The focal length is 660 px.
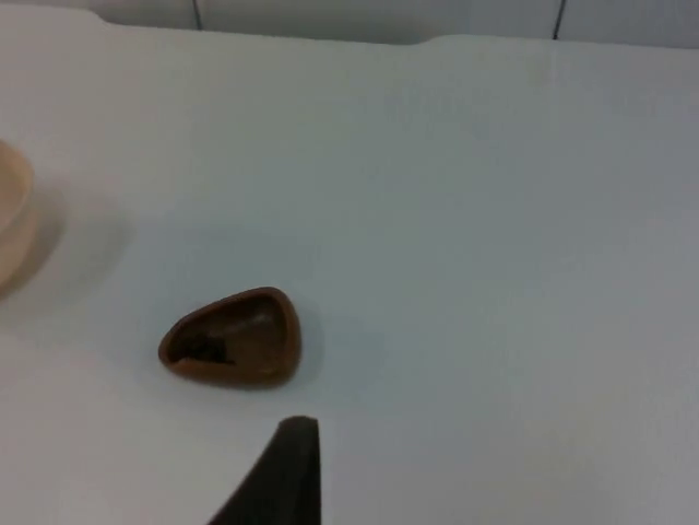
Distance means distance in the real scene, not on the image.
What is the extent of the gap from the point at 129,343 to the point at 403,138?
12.11 inches

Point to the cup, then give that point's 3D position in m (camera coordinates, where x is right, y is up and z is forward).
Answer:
(233, 337), at (-0.081, -0.039, 0.468)

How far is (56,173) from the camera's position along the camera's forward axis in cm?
59.6

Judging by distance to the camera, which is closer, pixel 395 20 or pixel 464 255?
pixel 464 255

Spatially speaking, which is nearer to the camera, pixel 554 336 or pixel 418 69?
pixel 554 336

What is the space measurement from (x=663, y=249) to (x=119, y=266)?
1.383ft

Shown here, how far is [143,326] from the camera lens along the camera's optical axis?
0.482m

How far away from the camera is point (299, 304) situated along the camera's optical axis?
1.612ft

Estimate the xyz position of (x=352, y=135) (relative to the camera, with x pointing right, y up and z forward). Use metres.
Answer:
(0.004, 0.137, 0.623)

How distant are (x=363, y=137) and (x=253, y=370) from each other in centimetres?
27.9

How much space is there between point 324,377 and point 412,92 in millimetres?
342

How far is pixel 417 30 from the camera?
74.3 cm

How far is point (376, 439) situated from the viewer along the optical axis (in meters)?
0.419

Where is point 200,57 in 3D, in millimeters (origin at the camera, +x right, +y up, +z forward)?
(-158, 239, 715)

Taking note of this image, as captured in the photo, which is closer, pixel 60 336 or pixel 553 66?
pixel 60 336

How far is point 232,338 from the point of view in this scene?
467 mm

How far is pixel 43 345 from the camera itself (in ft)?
1.557

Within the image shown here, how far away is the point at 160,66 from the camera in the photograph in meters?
0.706
